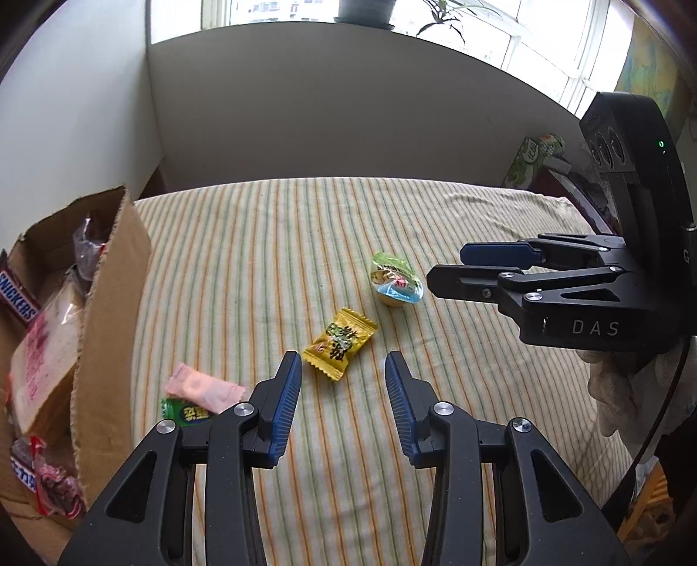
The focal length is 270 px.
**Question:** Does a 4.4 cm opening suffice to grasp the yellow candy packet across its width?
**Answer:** Yes.

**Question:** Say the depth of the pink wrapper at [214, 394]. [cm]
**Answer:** Roughly 12.8 cm.

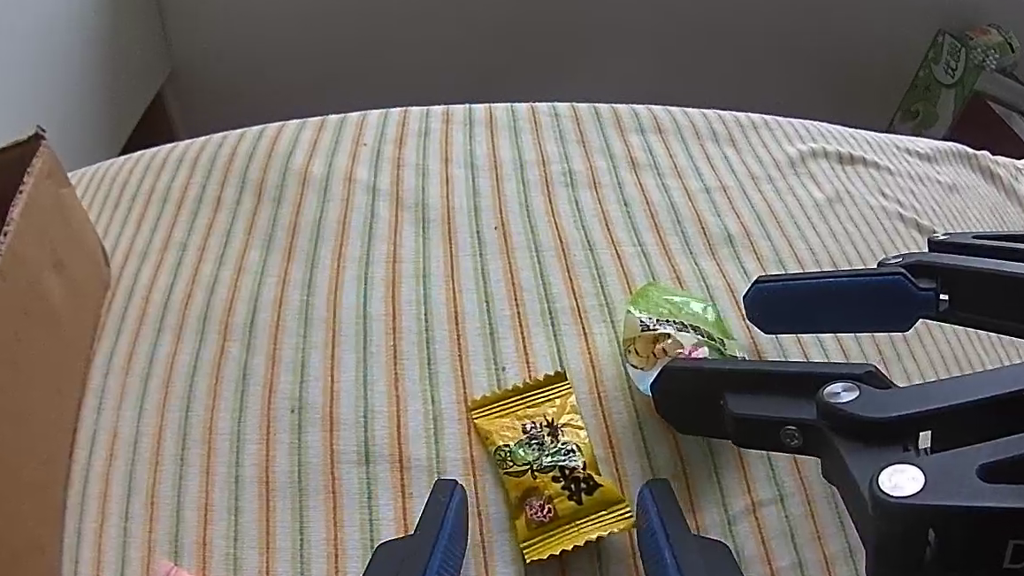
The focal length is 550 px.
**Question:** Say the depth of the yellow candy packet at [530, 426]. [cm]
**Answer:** Roughly 13.5 cm.

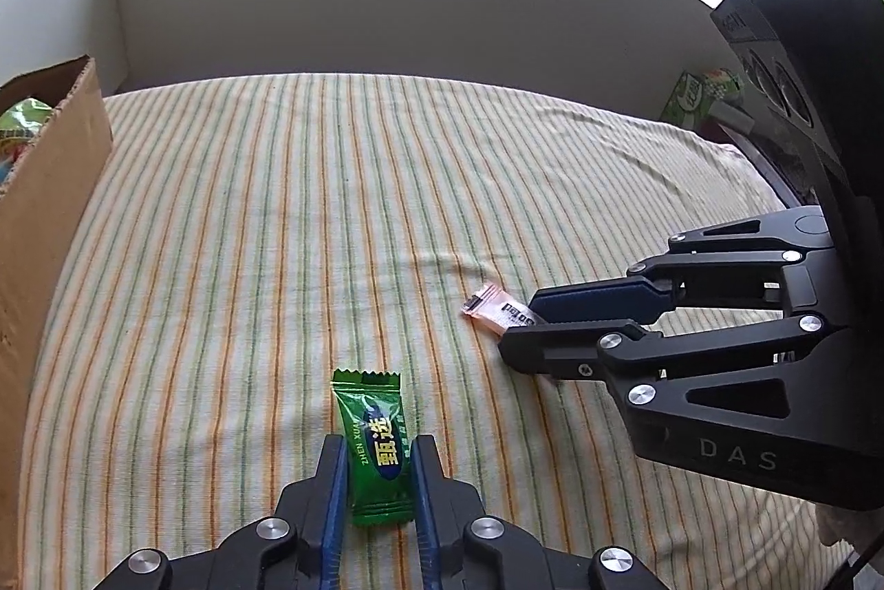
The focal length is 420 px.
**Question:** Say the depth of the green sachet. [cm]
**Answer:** Roughly 12.1 cm.

